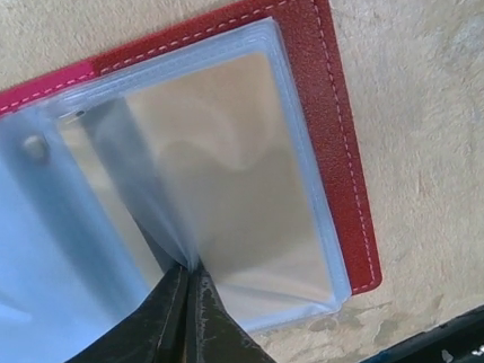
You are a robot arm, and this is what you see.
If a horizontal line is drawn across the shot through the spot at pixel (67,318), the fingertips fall above it.
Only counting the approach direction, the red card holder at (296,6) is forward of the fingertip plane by 3.2 centimeters.
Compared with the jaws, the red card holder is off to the right.
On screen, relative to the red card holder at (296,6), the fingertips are lower.
